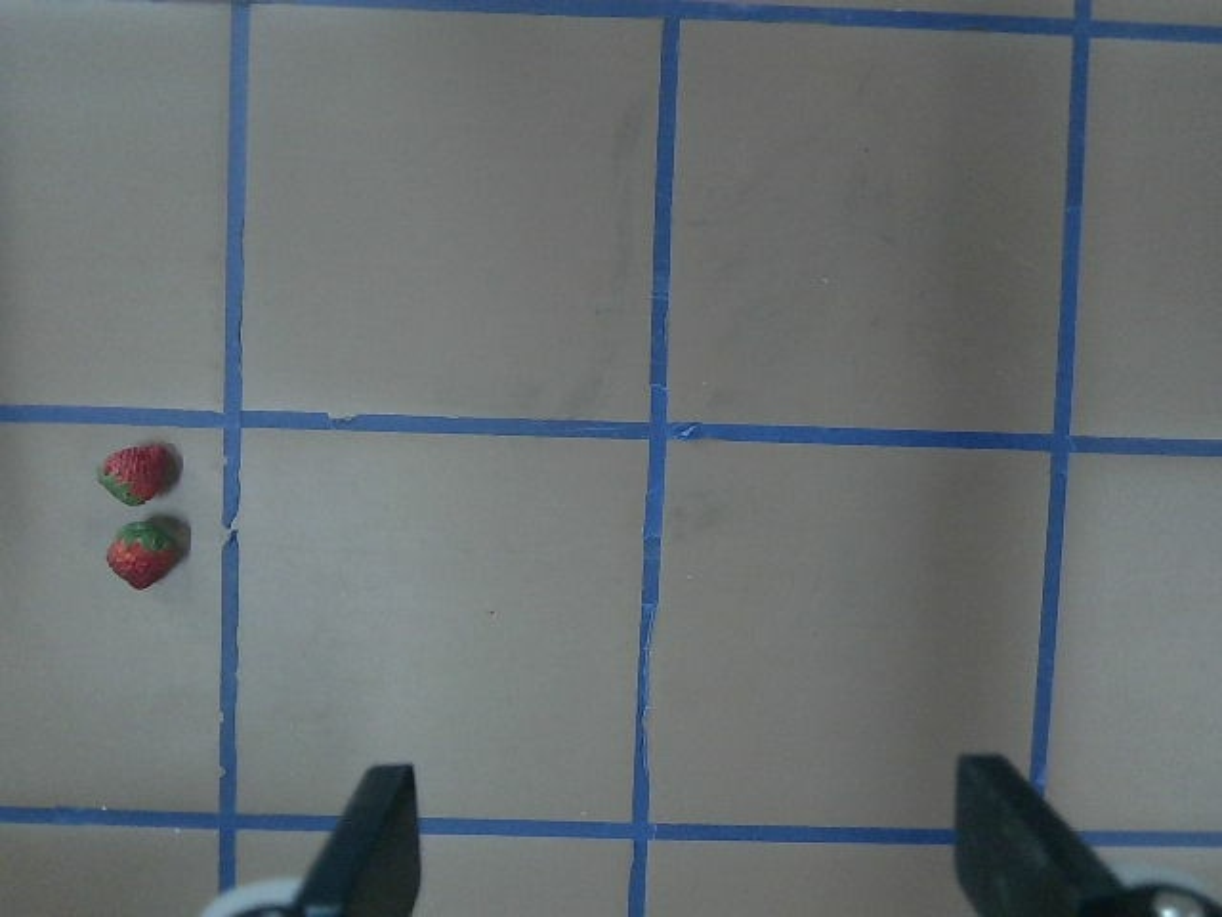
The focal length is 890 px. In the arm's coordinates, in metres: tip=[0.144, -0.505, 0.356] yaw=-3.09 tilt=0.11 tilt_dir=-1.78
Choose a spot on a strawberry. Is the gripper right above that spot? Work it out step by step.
Strawberry: pixel (138, 472)
Going straight down, the gripper lands at: (624, 564)
Error right in the picture: about -0.263 m
Error up in the picture: about 0.058 m
Picture right, in the arm's axes = (cos(yaw), sin(yaw)) = (cos(-3.09), sin(-3.09)) = (-0.999, -0.052)
Picture up, in the arm's axes = (-sin(yaw), cos(yaw)) = (0.052, -0.999)
Move = error right * picture right + error up * picture up = -0.263 * (-0.999, -0.052) + 0.058 * (0.052, -0.999) = (0.266, -0.044) m
Goal = tip + move = (0.144, -0.505) + (0.266, -0.044) = (0.410, -0.549) m
Distance to move = sqrt(0.266^2 + (-0.044)^2) = 0.270 m
Lined up (within 0.02 m)? 0.270 >= 0.02, so no
